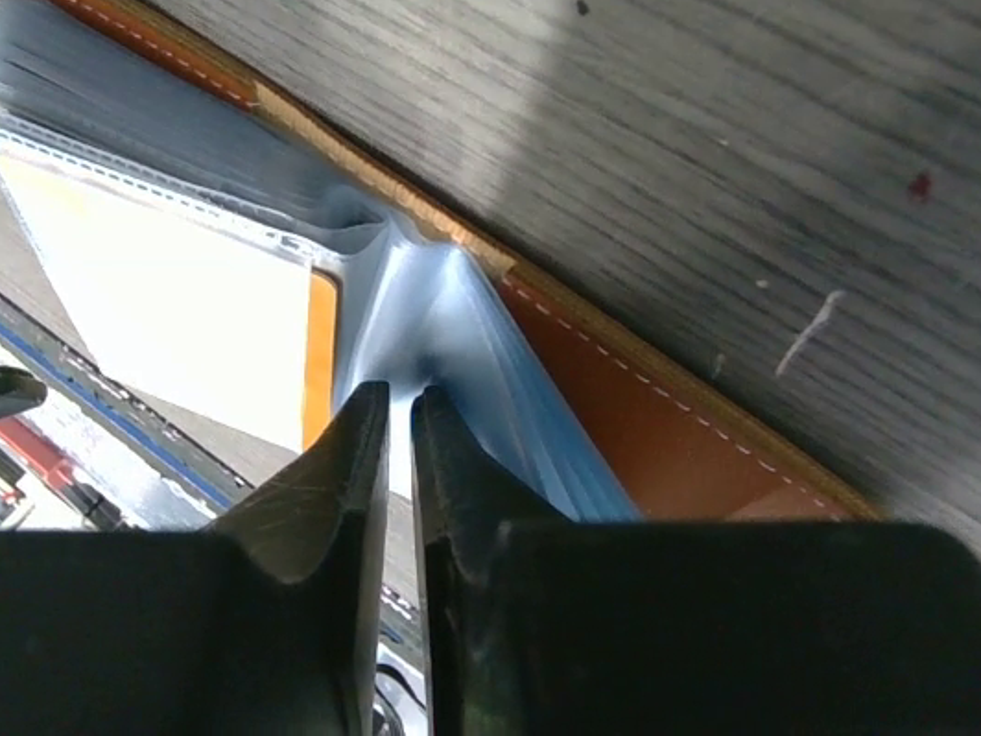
distance camera to the open card holder at pixel (673, 432) ... 10.7 centimeters
the open card holder at pixel (673, 432) L/R ... Right
